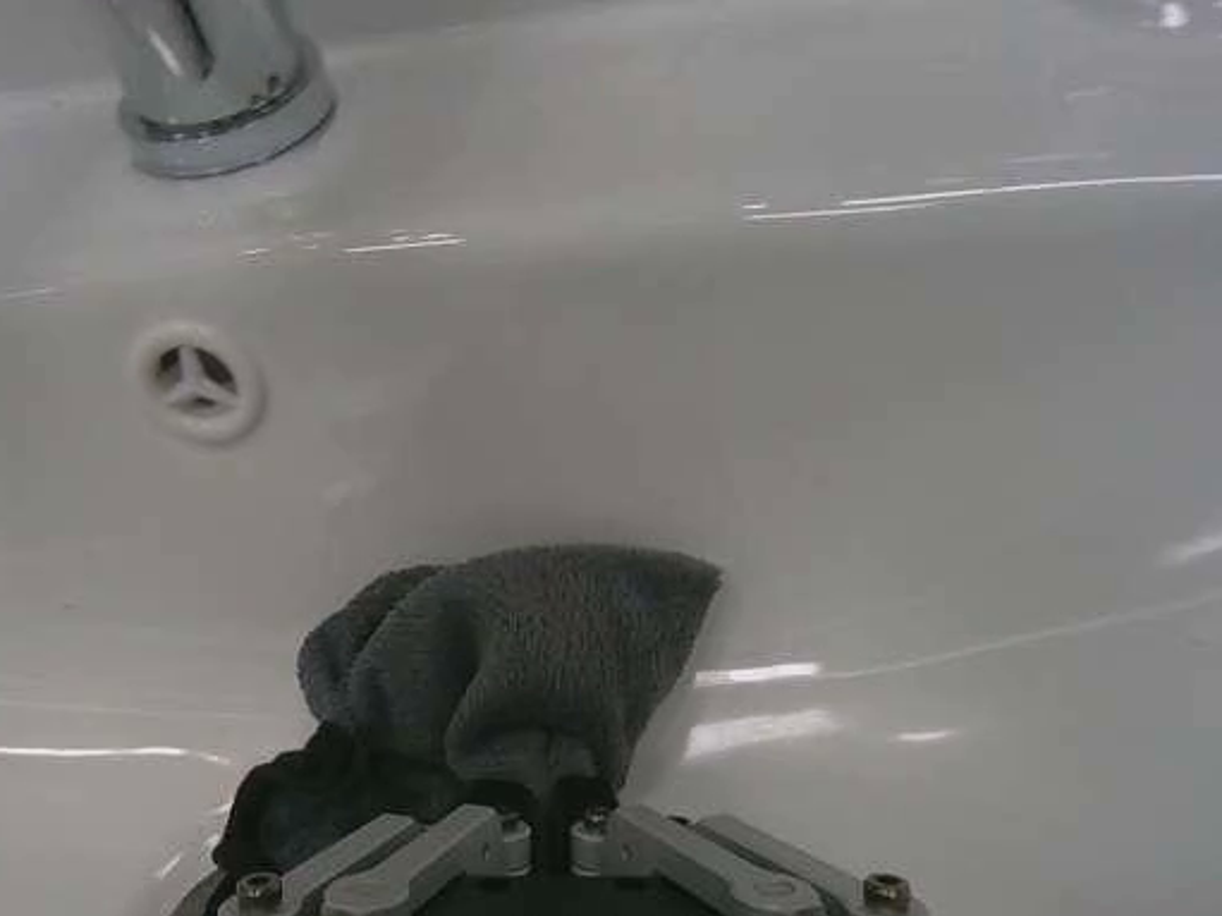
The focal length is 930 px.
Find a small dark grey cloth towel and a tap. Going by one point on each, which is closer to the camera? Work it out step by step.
Small dark grey cloth towel: at (522, 668), depth ≈ 18.0 cm
Tap: at (225, 84), depth ≈ 20.3 cm
Compare the depths: 18.0 < 20.3
Closer to the camera: small dark grey cloth towel
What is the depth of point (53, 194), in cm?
22.5
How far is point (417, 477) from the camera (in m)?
0.214
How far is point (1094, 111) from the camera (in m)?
0.173
